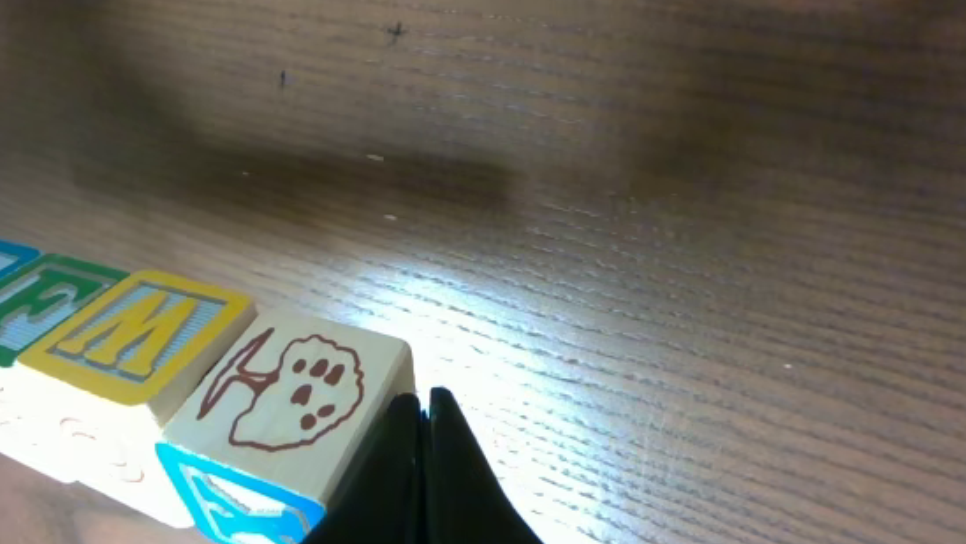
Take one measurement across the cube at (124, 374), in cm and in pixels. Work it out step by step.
Physical span ≈ 4.3 cm
Endpoints: (90, 487), (156, 271)
Apparent span = sqrt((156 - 90)^2 + (487 - 271)^2) = 226 px
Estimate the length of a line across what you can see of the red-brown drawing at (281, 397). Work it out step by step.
Physical span ≈ 2.3 cm
Endpoints: (246, 445), (326, 338)
Apparent span = sqrt((326 - 246)^2 + (445 - 338)^2) = 134 px
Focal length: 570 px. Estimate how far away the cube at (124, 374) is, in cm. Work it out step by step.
Distance from the camera = focal length * physical span / apparent span = 570 * 4.3 / 226 = 10.8 cm
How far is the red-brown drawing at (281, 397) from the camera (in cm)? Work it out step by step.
Distance from the camera = focal length * physical span / apparent span = 570 * 2.3 / 134 = 9.8 cm
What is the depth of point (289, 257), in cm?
17.6
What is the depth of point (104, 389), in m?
0.093
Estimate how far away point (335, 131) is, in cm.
16.6
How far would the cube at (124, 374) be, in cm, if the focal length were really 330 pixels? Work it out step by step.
Distance from the camera = focal length * physical span / apparent span = 330 * 4.3 / 226 = 6.3 cm
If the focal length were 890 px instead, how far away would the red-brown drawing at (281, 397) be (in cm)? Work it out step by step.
Distance from the camera = focal length * physical span / apparent span = 890 * 2.3 / 134 = 15.3 cm
